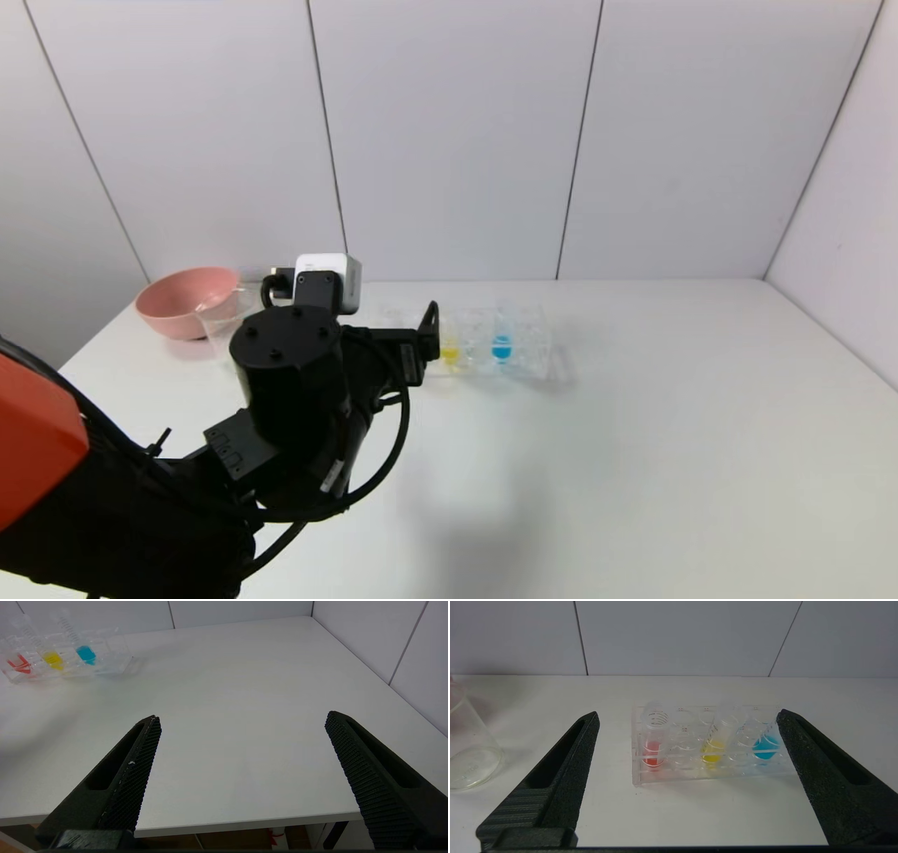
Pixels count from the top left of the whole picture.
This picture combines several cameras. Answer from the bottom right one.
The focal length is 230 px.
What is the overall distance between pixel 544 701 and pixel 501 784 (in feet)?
0.534

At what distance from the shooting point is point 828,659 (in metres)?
0.515

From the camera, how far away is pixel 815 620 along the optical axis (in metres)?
0.444

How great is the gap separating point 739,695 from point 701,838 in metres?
0.300

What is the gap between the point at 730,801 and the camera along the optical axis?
0.957 ft

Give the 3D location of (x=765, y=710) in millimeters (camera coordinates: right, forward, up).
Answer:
(170, 413, 27)

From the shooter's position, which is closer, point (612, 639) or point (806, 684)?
point (612, 639)

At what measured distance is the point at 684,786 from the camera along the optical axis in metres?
0.302

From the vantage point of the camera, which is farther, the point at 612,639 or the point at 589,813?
the point at 612,639

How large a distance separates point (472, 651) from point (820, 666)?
2.335 ft

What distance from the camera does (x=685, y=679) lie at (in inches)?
19.06

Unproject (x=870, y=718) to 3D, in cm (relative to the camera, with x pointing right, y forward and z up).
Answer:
(39.7, 44.7, 1.4)

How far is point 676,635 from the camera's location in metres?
0.427

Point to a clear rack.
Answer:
[660, 776]

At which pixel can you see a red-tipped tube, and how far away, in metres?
[653,754], 0.271 metres

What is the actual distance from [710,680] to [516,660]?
0.381 meters

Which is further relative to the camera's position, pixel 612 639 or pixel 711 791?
pixel 612 639

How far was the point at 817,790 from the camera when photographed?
85 mm

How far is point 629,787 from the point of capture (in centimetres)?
29.6

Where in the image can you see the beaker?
[471,754]
